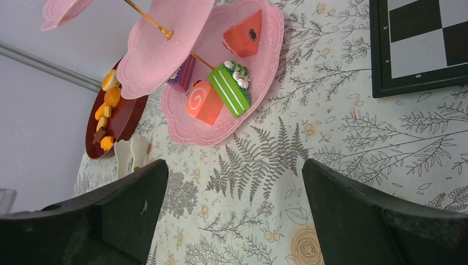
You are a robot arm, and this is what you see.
can u tell if the pink roll is left or right of gripper -> left
Determine the left-right offset of the red wedge from the fingertips. Report lengths in centimeters. Just the number. Use signs: + is right. -> +0.9
State the lateral offset of the green striped slice with respect to the gripper tips. Report lengths in centimeters. Just the number. Count right as positive. -> -0.8
how far do I still have to push forward to be even with the green striped slice
Report lengths in centimeters. Just the number. -> 16.9
How much further along its pointing direction must the tool tip go to reach the level of the red wedge in centimeters? Just the number. -> 24.2
